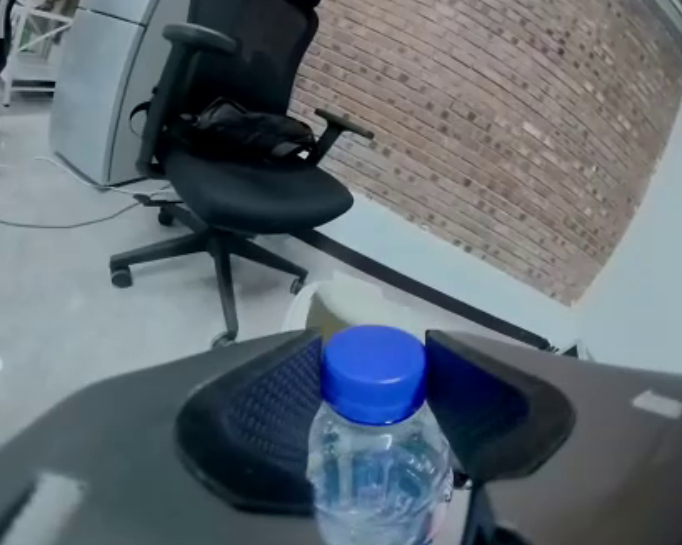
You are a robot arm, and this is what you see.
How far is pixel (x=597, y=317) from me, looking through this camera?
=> 45.8 in
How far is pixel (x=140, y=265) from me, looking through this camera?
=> 28.7 in
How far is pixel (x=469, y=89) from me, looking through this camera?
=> 34.1 in
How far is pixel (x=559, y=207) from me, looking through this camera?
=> 41.5 in
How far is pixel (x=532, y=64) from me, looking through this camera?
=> 28.7 in
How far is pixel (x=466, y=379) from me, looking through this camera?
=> 2.8 in
